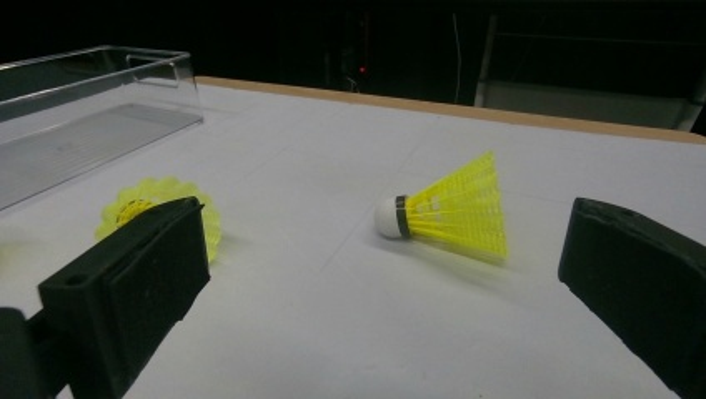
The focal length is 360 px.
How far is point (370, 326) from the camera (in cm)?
18.4
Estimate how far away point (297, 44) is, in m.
1.396
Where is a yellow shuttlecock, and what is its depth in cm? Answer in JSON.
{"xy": [450, 215], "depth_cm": 21.2}
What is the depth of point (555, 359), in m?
0.166
